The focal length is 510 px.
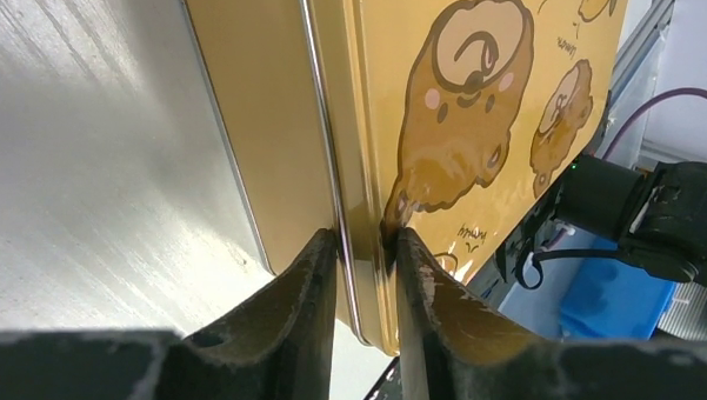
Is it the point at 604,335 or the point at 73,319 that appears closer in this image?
the point at 73,319

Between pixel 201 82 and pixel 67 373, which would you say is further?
pixel 201 82

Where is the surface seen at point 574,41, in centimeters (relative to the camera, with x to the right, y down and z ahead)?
(8.8, -6.3, 19.6)

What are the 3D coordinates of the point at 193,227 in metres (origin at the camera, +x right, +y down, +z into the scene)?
(-0.050, 0.008, 0.163)

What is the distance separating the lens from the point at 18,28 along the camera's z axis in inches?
4.14

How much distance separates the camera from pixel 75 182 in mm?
128

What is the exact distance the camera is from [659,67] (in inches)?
24.19

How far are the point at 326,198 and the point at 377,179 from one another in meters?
0.02

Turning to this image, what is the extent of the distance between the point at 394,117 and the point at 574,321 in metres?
0.67

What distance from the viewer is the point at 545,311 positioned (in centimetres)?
63.8

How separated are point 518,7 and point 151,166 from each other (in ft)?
0.38

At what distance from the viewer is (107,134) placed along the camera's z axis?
0.13 m

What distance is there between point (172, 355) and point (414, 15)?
0.10 metres

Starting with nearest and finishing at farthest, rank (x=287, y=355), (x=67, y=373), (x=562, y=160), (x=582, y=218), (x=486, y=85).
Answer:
(x=67, y=373) → (x=287, y=355) → (x=486, y=85) → (x=562, y=160) → (x=582, y=218)

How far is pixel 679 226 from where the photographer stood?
0.35 m

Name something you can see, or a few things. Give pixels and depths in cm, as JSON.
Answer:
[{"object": "lid", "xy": [452, 26], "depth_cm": 12.7}]

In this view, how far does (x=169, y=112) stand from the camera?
140 mm

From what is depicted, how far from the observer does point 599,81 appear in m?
0.24
